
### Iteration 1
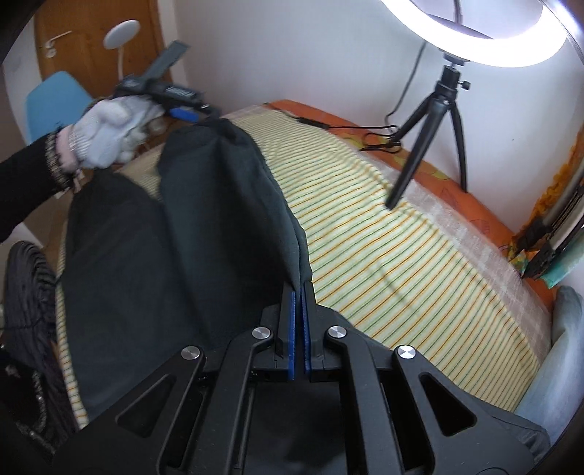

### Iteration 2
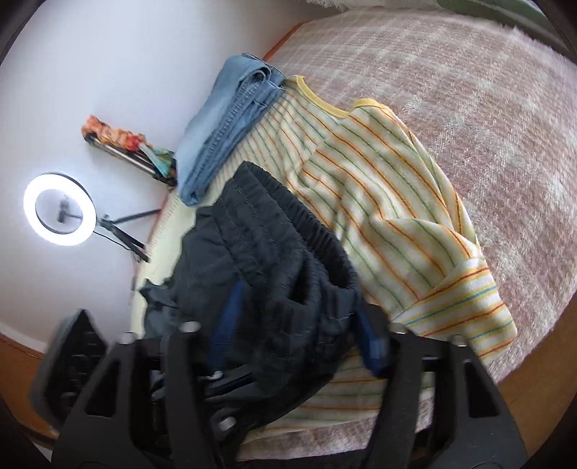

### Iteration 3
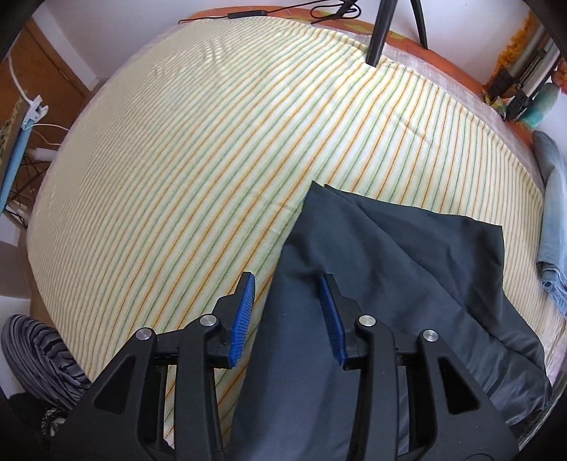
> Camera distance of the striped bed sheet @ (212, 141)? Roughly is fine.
17 cm
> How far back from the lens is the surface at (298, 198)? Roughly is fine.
15 cm
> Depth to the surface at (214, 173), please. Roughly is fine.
16 cm
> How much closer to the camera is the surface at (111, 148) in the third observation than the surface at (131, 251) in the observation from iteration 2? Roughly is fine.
47 cm
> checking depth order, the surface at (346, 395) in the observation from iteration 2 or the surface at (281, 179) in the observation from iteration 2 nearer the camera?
the surface at (346, 395) in the observation from iteration 2
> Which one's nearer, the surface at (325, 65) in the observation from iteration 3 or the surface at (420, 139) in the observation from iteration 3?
the surface at (420, 139) in the observation from iteration 3
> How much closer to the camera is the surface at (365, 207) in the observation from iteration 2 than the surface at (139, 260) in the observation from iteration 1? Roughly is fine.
8 cm
